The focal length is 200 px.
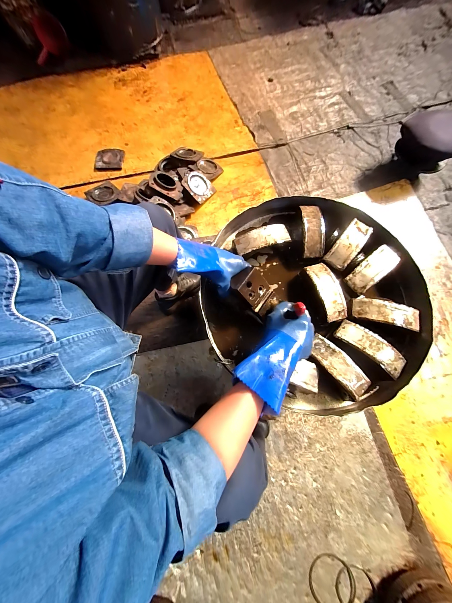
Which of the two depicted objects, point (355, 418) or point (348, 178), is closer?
point (355, 418)

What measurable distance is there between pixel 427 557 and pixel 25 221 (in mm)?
1291

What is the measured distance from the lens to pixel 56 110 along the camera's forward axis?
1.499 metres

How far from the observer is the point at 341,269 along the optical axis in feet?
1.838

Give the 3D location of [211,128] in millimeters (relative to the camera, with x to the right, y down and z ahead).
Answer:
(-95, -1116, 1309)

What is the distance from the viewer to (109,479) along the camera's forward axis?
0.193m

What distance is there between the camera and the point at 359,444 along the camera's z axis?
2.376ft

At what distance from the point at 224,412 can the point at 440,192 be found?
5.545ft

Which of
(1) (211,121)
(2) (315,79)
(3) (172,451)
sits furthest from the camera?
(2) (315,79)

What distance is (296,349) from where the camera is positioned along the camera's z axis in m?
0.337

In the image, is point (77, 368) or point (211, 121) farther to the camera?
point (211, 121)

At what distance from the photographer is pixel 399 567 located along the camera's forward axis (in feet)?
2.037

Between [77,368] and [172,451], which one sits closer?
[77,368]

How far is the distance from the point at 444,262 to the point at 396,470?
0.956m

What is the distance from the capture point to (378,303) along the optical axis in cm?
51.0

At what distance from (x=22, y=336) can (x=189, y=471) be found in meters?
0.233

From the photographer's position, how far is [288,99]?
4.616 ft

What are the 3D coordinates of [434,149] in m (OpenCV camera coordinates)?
(1.018, -0.745, 0.994)

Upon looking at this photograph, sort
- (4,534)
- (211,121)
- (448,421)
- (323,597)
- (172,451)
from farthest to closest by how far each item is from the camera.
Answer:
(211,121)
(448,421)
(323,597)
(172,451)
(4,534)

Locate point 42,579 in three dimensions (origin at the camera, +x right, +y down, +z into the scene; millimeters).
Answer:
(-117, 178, 130)

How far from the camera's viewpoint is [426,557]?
63.7 centimetres

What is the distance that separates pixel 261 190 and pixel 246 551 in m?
1.498

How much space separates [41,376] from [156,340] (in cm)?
68.3
